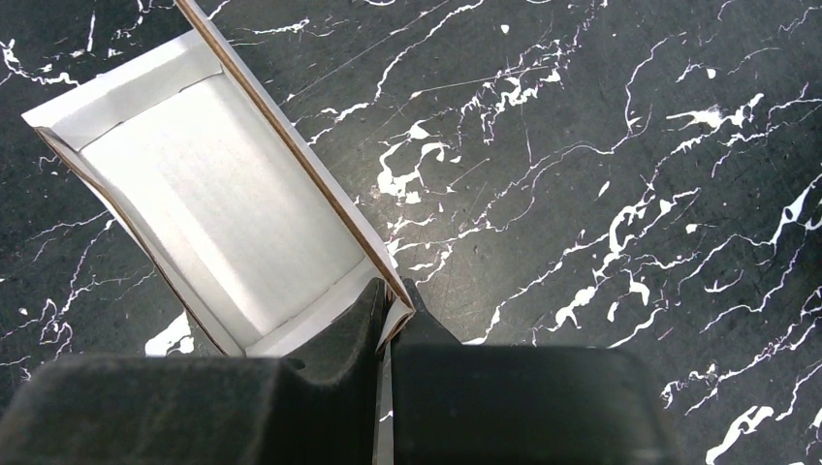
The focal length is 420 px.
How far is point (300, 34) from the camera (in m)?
0.209
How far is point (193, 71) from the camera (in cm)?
20.2
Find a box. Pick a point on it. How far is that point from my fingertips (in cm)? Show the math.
Where the fingertips would meet: pixel (389, 286), depth ≈ 14.9 cm
Box: pixel (213, 203), depth ≈ 20.1 cm
Forward = object depth - fingertip depth = 20.1 - 14.9 = 5.2 cm
Right of the fingertips ≈ -8.7 cm
Down from the fingertips ≈ -3.3 cm
Total distance = √(forward² + right² + down²) = √(5.2² + (-8.7)² + (-3.3)²) = 10.7 cm
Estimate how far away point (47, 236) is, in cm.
19.4
